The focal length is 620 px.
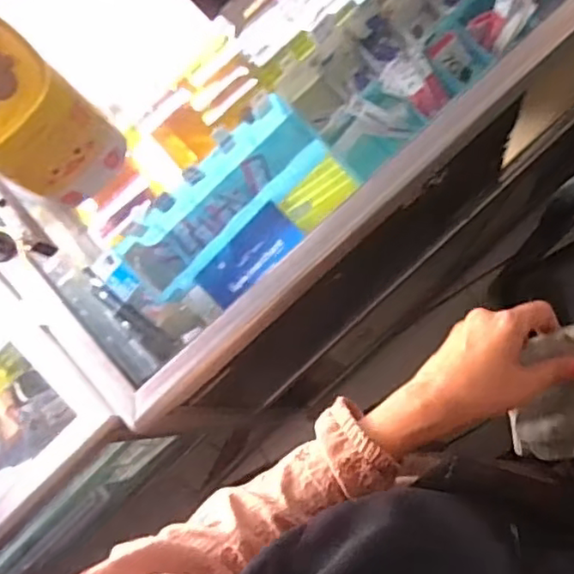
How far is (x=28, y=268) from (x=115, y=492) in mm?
445

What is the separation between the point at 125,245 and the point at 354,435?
1.506 ft

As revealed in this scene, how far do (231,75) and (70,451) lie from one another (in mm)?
611

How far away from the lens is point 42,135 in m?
0.57

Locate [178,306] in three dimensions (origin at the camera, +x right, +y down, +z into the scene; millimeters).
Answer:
(-138, 32, 856)

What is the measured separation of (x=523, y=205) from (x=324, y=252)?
2.743ft

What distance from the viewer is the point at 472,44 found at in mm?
732

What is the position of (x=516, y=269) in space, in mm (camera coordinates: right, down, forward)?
(388, -25, 1003)

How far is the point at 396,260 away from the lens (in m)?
1.13

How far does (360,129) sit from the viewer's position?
0.73 metres

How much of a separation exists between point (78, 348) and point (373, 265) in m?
0.60

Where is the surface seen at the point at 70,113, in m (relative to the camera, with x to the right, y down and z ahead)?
(-0.183, -0.146, 0.586)

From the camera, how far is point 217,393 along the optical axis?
983 mm

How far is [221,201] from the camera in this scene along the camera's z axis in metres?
0.79

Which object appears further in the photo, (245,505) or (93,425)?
(93,425)

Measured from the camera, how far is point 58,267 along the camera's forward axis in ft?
3.11

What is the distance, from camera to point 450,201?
1124mm

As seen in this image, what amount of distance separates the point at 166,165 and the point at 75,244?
0.20m

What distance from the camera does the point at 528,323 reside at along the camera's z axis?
0.44m
